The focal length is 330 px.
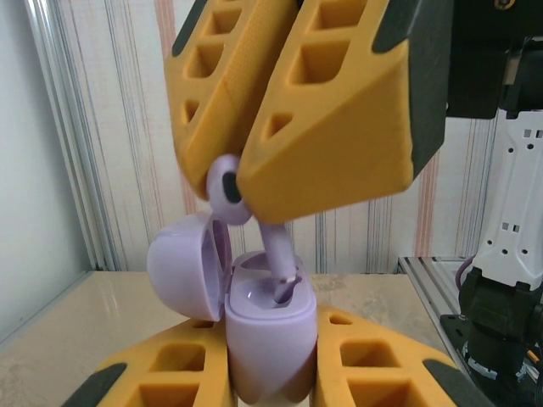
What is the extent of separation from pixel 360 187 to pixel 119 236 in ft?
2.782

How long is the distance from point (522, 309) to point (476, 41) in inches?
15.45

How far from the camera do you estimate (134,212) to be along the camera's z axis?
793 millimetres

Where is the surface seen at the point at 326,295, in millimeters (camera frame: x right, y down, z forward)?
(111, 180, 632)

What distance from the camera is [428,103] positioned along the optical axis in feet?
0.233

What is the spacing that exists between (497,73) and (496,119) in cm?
67.6

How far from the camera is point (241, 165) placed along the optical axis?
64mm

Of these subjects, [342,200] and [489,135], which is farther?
[489,135]

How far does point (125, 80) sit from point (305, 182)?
750 millimetres

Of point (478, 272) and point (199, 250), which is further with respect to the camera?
point (478, 272)

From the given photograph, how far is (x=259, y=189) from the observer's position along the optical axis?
64 mm

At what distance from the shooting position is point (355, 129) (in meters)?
0.060

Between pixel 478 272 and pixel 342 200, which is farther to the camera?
pixel 478 272

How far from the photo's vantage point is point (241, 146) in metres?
0.084

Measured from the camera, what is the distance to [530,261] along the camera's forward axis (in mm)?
366

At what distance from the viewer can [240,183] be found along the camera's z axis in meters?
0.064

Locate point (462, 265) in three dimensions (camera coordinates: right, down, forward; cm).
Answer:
(27.2, 9.0, 45.8)
